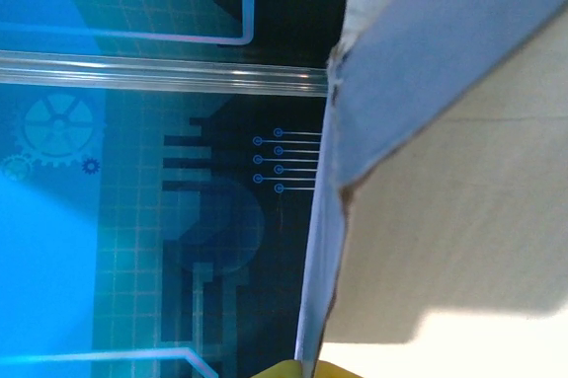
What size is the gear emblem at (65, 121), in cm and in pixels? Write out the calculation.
Actual size ≈ 13.3 cm
Edge pixels: (31, 156), (85, 102)
Size in the image = √((85 − 31)² + (156 − 102)²) = 76 px
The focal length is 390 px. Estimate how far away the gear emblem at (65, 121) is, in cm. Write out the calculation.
Depth = focal length × actual size ÷ size in the image = 390 × 13.3 ÷ 76 = 68.2 cm
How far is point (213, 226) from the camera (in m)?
0.696
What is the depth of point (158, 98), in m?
0.718
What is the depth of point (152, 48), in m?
0.670
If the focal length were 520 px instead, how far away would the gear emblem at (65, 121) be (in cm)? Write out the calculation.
Depth = focal length × actual size ÷ size in the image = 520 × 13.3 ÷ 76 = 91.0 cm
